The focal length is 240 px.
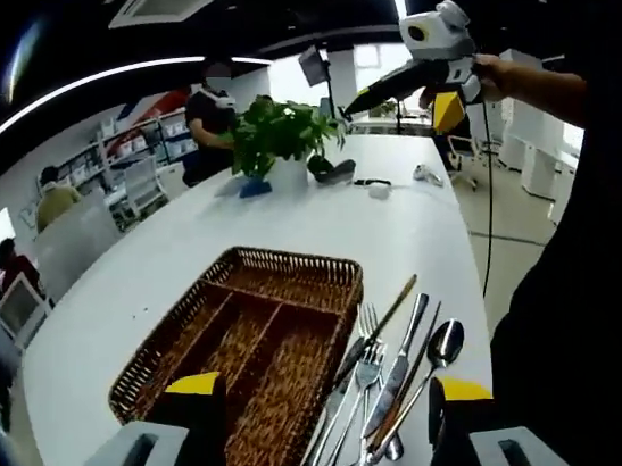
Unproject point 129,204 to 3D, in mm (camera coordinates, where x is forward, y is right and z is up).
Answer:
(2097, -2023, 392)

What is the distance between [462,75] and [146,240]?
91.5 cm

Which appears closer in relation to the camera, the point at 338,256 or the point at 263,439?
the point at 263,439

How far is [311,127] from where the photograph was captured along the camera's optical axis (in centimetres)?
63.6

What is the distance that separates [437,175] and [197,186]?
1.102 metres

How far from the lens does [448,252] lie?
0.402 meters

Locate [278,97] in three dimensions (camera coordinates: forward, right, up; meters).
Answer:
(5.192, -0.857, 3.352)

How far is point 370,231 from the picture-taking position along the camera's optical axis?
1.660ft

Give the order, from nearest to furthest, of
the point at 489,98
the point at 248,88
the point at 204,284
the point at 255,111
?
the point at 489,98 → the point at 204,284 → the point at 255,111 → the point at 248,88

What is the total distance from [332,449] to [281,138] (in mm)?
693

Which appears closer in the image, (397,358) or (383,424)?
(383,424)

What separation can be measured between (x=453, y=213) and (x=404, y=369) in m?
0.448

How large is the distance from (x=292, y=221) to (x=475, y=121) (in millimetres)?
4454

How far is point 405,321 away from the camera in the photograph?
292mm

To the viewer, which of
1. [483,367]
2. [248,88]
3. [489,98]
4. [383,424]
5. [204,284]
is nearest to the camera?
[383,424]

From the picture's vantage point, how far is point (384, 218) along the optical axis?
1.789 feet

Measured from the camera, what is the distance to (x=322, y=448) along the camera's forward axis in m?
0.166

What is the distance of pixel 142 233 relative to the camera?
0.765m

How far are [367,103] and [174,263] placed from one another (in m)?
0.538

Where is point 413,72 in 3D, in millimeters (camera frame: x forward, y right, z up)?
(240, 124, 215)

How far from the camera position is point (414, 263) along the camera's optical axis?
0.393 meters

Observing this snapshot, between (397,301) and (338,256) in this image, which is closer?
(397,301)

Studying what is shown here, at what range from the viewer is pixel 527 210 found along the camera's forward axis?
183.4cm
